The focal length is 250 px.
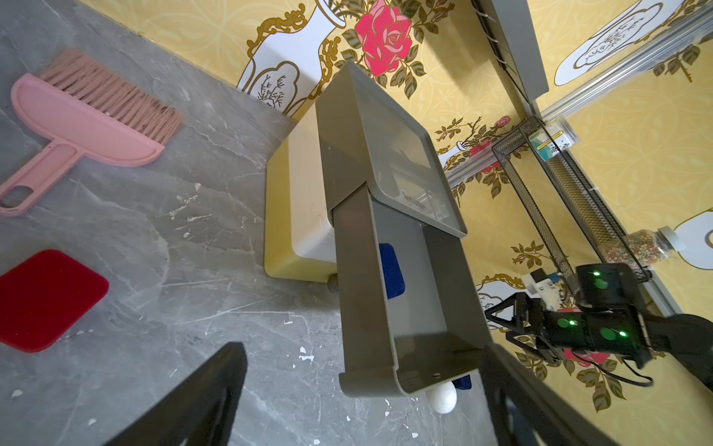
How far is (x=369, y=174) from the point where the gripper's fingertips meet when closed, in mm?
164

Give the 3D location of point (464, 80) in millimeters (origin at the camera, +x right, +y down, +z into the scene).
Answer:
(257, -310, 606)

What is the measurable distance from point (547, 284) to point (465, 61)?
1.579 feet

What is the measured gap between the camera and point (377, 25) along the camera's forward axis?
46.2 cm

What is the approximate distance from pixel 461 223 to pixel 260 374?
12.45 inches

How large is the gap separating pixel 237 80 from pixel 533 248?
2.840ft

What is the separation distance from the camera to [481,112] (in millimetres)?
714

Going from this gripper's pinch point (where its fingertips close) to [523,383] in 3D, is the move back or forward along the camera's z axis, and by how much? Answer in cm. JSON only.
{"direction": "back", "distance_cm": 2.6}

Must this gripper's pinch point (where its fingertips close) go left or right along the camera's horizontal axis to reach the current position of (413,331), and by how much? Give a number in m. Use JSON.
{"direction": "right", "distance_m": 0.062}

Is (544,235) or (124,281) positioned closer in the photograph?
(124,281)

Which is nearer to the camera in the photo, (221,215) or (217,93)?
(221,215)

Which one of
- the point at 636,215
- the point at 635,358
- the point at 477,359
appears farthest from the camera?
the point at 636,215

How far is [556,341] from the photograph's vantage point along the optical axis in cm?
42.3

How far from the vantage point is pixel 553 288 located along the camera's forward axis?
0.489 meters

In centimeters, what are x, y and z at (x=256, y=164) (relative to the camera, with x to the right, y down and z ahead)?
(-17.4, -8.3, 42.3)

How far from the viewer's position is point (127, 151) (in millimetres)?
287

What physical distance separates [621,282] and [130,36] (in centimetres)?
80.9

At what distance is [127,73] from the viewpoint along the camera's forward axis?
1.091 feet

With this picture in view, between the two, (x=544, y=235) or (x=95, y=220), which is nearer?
(x=95, y=220)

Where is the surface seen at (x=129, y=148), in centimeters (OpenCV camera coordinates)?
(-26.8, -7.4, 29.0)

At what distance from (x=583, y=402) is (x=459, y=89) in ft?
2.590

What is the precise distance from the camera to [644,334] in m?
0.359

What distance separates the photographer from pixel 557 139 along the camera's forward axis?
2.114 ft

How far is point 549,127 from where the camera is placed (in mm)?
663

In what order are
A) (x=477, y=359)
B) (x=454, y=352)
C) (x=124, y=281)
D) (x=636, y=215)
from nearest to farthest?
(x=124, y=281), (x=477, y=359), (x=454, y=352), (x=636, y=215)

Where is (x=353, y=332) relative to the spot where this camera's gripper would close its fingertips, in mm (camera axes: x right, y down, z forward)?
(-4, 39, 110)

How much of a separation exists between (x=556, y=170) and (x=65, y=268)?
3.128 ft
